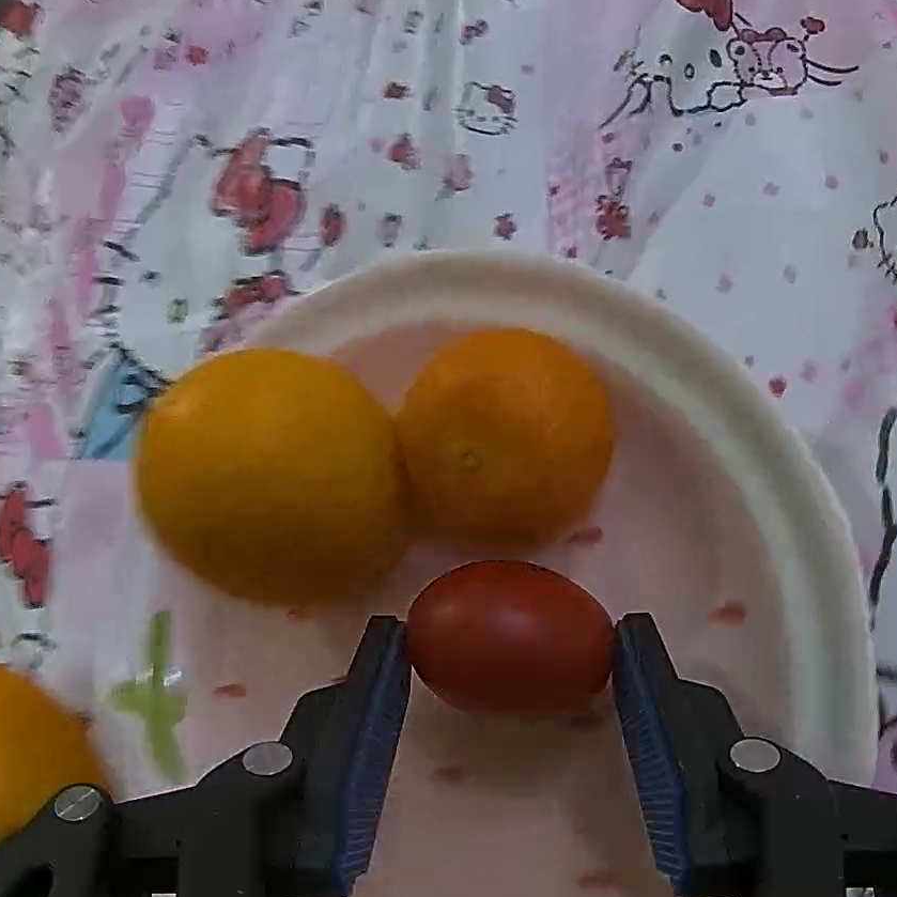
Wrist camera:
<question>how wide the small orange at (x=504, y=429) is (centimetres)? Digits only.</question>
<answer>4.3</answer>
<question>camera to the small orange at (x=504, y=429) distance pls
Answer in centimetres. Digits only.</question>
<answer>12.1</answer>
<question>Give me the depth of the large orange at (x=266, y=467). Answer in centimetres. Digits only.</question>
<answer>12.2</answer>
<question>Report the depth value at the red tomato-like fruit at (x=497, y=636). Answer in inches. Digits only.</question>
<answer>4.4</answer>
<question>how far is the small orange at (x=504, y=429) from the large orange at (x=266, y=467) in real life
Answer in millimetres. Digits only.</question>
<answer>46</answer>
